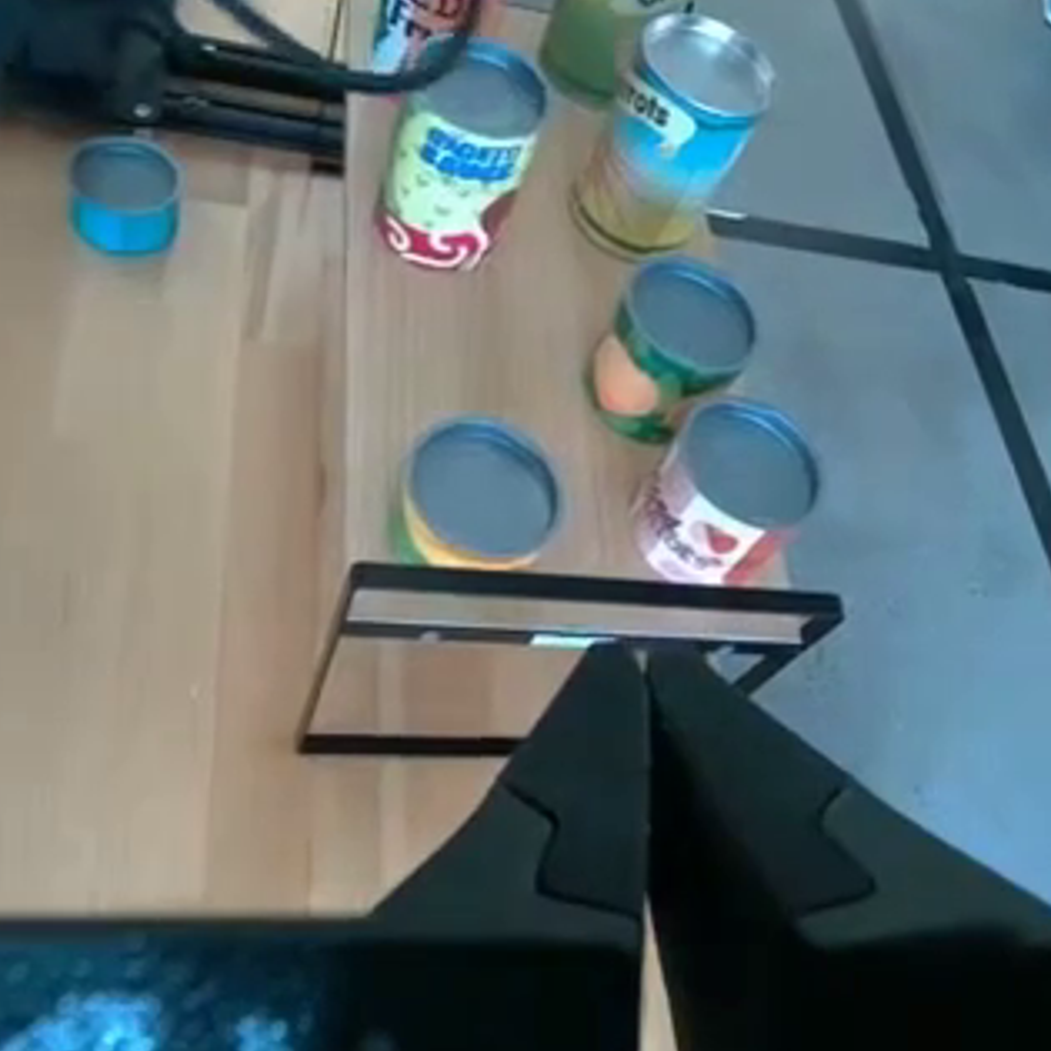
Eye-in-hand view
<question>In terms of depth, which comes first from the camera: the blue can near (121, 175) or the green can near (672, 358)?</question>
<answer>The green can</answer>
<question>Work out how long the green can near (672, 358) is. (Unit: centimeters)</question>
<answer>Around 8.2 centimeters</answer>
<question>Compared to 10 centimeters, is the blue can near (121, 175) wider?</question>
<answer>No</answer>
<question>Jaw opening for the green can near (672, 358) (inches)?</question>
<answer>Around 2.1 inches</answer>
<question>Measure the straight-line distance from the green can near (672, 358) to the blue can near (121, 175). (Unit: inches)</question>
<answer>Around 14.9 inches</answer>
